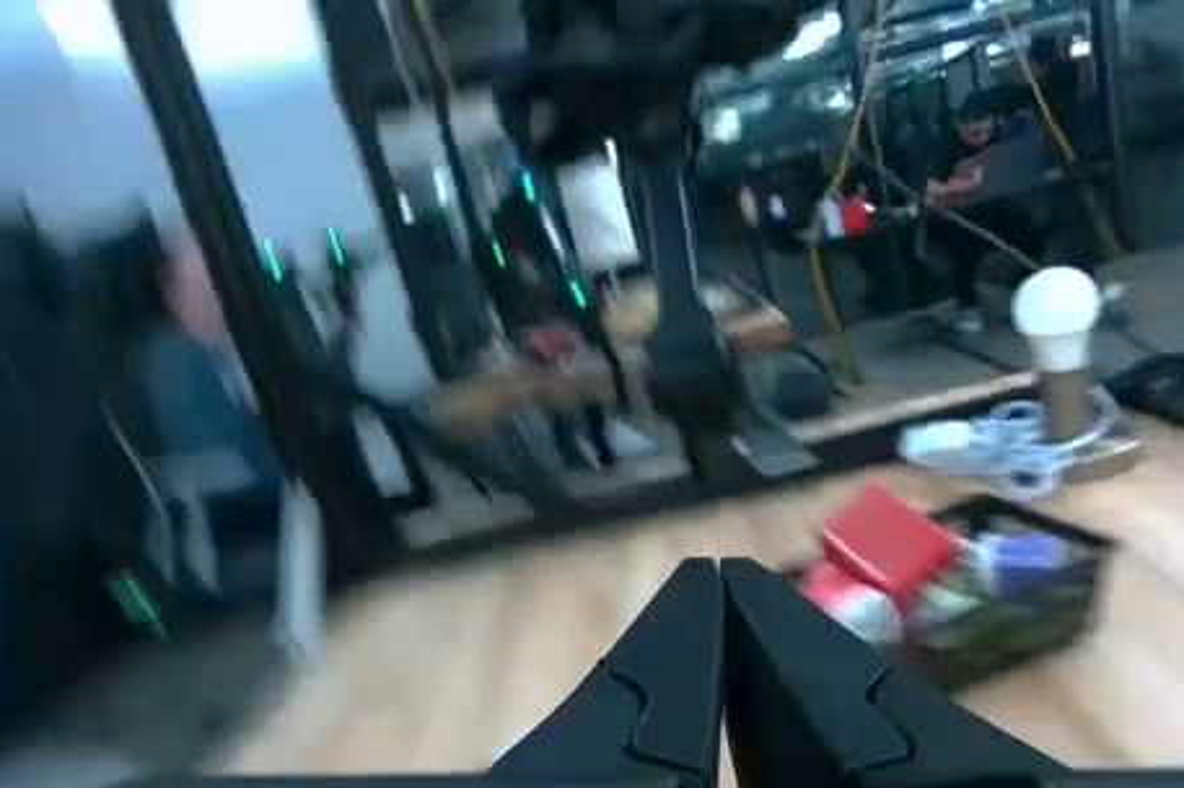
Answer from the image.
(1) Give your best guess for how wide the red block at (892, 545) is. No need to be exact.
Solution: 6 cm
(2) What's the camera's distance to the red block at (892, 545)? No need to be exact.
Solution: 42 cm
